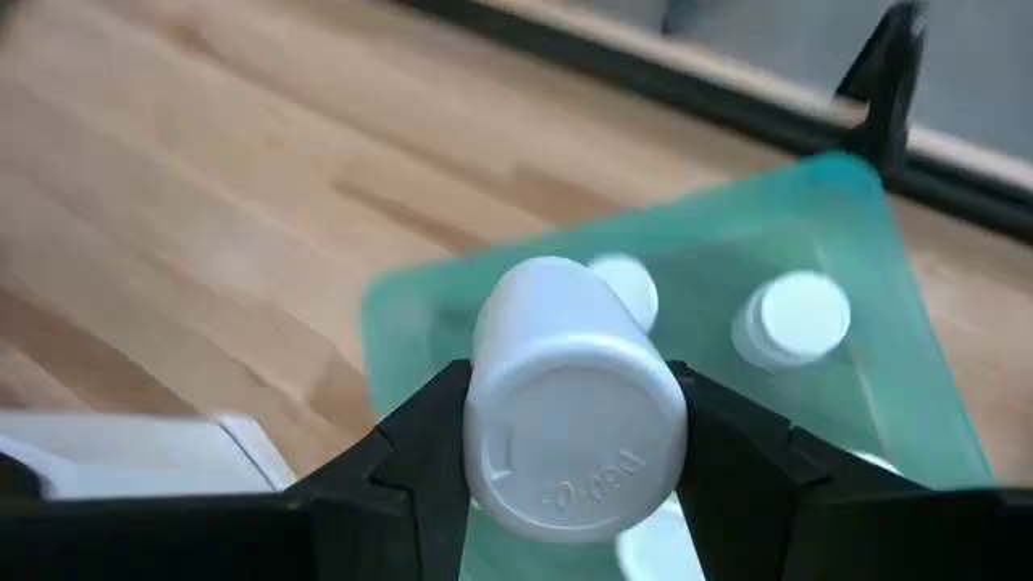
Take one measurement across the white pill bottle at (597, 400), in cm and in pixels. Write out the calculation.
Real span ≈ 3.6 cm
Edge pixels: (467, 400), (685, 400)
Apparent span = 685 - 467 = 218 px
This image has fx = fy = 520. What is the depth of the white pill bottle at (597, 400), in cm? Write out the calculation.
Depth = focal length * real span / apparent span = 520 * 3.6 / 218 = 8.6 cm
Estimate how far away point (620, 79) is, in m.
0.33
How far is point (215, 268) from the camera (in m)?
0.38
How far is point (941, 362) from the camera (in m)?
0.26
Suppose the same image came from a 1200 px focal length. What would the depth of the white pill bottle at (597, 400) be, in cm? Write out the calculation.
Depth = focal length * real span / apparent span = 1200 * 3.6 / 218 = 19.8 cm
